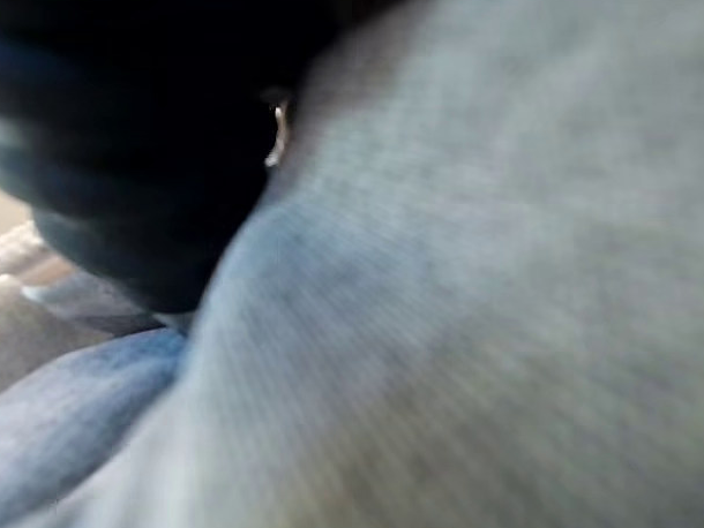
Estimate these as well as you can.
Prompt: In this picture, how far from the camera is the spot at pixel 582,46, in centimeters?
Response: 6.5 centimeters

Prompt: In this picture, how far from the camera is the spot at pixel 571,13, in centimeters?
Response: 6.7 centimeters

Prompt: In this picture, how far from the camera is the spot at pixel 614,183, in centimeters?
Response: 5.5 centimeters

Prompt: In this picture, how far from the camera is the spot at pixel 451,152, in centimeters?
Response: 6.9 centimeters

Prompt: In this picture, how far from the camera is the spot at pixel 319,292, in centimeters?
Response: 6.8 centimeters

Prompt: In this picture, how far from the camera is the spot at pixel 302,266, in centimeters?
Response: 7.2 centimeters

